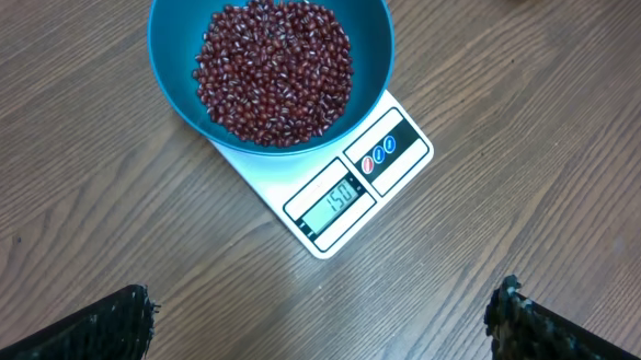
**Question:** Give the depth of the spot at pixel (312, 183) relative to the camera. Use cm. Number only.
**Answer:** 31.1

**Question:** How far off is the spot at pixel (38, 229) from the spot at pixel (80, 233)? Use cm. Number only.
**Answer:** 3.3

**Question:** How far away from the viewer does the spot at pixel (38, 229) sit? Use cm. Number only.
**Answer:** 30.1

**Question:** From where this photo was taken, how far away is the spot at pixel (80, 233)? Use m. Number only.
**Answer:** 0.304

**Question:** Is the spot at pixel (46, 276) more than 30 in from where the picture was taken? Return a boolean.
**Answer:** false

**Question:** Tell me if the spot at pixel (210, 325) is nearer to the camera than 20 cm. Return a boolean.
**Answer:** false

